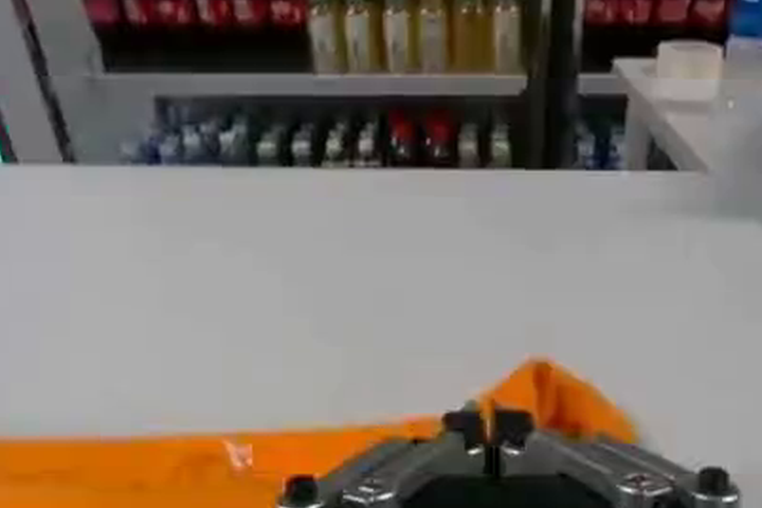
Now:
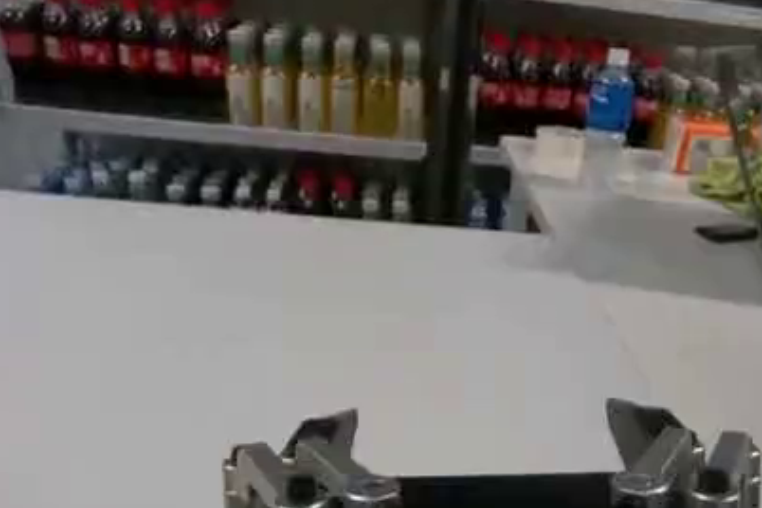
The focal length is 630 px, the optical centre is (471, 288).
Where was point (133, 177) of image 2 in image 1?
[224, 138]
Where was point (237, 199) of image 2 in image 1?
[329, 154]
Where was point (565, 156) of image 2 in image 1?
[697, 75]
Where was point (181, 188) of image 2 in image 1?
[272, 146]
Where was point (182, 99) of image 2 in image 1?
[266, 51]
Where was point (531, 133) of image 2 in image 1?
[650, 52]
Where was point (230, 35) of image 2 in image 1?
out of view
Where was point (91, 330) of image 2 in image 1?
[184, 329]
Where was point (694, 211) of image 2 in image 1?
out of view
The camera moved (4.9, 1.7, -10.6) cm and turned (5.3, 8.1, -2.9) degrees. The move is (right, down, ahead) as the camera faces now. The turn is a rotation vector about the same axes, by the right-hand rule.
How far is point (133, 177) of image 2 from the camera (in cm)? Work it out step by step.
Same point in image 1: (224, 138)
Lens distortion: small
Without the rotation = (224, 138) rotated by (-5.3, -8.1, 2.9) degrees = (128, 175)
Shift in x = 128 - 133 = -5 px, too small to triangulate
Estimated depth ≈ 137.8 cm
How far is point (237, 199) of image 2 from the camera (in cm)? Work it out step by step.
Same point in image 1: (329, 154)
Lens distortion: small
Without the rotation = (329, 154) rotated by (-5.3, -8.1, 2.9) degrees = (241, 200)
Shift in x = 241 - 237 = 4 px, too small to triangulate
Estimated depth ≈ 141.4 cm
